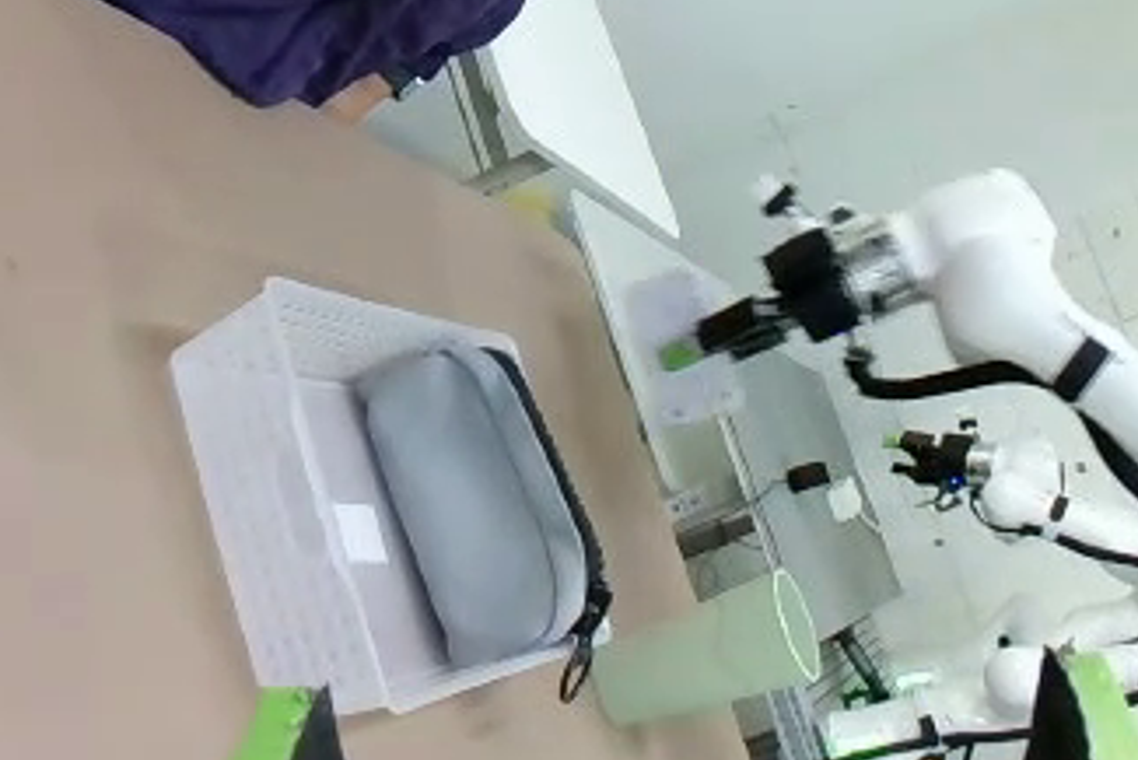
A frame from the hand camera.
Quick check: width of the grey pouch at pixel column 495, row 523 (centimetres)? A rough figure will do. Answer: about 10 cm
